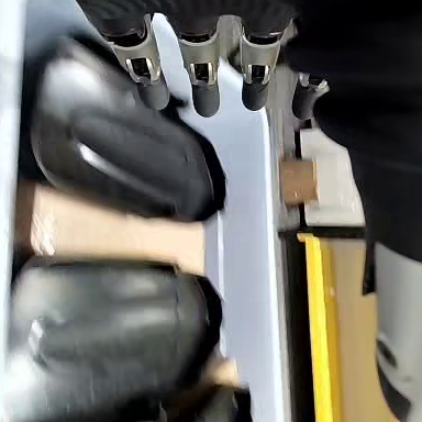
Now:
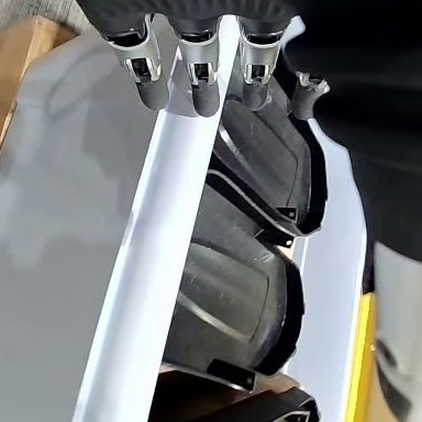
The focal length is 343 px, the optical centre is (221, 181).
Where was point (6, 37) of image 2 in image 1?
out of view
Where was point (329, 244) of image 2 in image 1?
[240, 224]
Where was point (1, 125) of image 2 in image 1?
out of view
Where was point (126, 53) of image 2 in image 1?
on the gripper
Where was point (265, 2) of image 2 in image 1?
on the gripper
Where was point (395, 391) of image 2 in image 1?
on the gripper
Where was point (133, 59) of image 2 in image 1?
on the gripper
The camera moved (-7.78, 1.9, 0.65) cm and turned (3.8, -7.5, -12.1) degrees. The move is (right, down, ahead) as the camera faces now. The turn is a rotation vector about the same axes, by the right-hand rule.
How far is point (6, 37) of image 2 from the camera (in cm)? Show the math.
Same point in image 1: out of view, so can't triangulate
Depth ≈ 44.8 cm
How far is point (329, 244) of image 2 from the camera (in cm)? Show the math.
Same point in image 1: (240, 224)
Lens distortion: small
With the camera's turn undone = (240, 224) rotated by (-3.8, 7.5, 12.1) degrees = (274, 256)
Disparity in x = 274 − 329 = -55 px
Pixels from centre = 274 − 221 = 53 px
Depth = (focal length × move right − pixels from centre × move ahead) ÷ disparity = (343 × (-7.78) − 53 × 0.65) ÷ (-55) = (-2668.54 − 34.45) ÷ (-55) = -2702.99 ÷ (-55) = 49.1 cm
